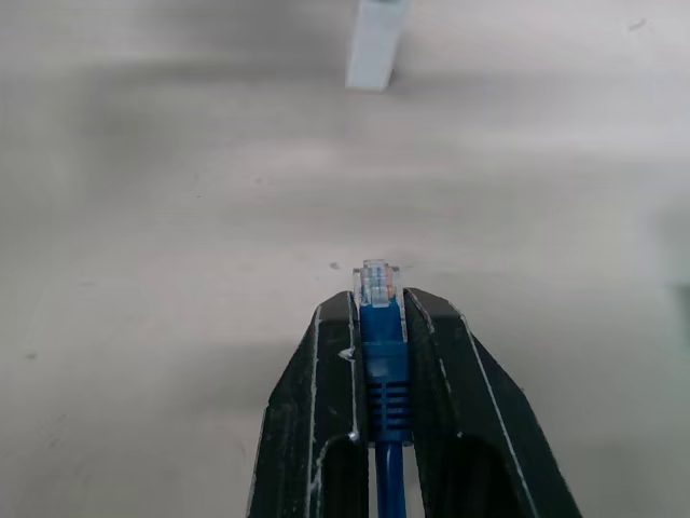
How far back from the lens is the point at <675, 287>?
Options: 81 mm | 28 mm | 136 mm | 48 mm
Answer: 136 mm
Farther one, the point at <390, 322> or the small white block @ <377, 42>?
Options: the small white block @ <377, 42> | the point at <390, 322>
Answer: the small white block @ <377, 42>
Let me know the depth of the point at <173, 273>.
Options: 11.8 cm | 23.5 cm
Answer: 11.8 cm
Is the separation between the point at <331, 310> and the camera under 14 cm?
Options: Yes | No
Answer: Yes
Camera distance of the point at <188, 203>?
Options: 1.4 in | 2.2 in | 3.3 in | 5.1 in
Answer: 5.1 in
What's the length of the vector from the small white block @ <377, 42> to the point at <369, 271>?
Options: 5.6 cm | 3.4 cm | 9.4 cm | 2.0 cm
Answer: 9.4 cm
